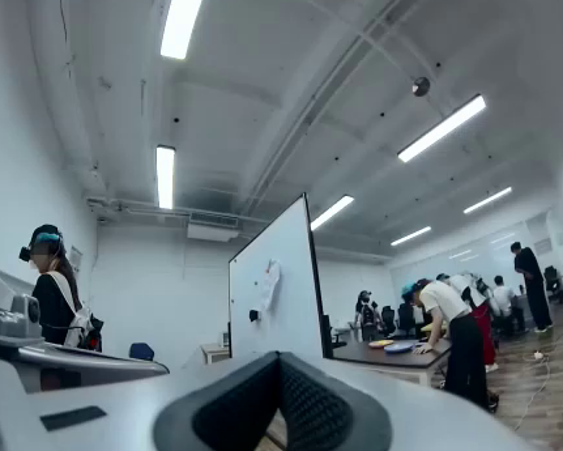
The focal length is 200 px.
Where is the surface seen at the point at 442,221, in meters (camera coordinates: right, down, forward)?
(4.514, -0.241, 4.685)

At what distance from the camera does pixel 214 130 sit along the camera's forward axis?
99.17 inches

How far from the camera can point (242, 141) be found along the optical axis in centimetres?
277.7

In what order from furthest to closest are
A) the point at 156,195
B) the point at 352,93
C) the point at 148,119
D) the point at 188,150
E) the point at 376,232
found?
the point at 376,232, the point at 156,195, the point at 188,150, the point at 352,93, the point at 148,119

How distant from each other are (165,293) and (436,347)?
4131 mm

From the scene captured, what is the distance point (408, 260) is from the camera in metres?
5.47

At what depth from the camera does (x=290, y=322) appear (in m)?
0.86

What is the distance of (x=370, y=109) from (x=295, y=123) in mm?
1153

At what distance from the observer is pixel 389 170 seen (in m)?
3.73

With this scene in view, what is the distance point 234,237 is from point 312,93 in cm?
301.7

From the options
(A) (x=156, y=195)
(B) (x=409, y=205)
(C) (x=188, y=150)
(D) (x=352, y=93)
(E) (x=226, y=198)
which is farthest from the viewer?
(B) (x=409, y=205)

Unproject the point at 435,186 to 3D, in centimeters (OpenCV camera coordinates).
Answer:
(379.6, -107.9, 418.6)

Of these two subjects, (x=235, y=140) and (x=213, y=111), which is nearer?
(x=213, y=111)

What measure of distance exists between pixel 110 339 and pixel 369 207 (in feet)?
20.82

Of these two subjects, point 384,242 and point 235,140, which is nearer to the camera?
point 235,140

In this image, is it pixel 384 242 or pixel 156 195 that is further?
pixel 384 242

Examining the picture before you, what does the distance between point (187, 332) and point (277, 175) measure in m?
3.33

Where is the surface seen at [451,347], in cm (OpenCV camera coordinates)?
(131.1, 87.9, 104.0)

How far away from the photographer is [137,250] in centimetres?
336.3

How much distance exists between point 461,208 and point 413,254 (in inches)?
76.32

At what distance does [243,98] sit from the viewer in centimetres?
220.5

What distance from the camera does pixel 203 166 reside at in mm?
3042

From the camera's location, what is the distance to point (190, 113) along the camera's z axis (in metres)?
2.22
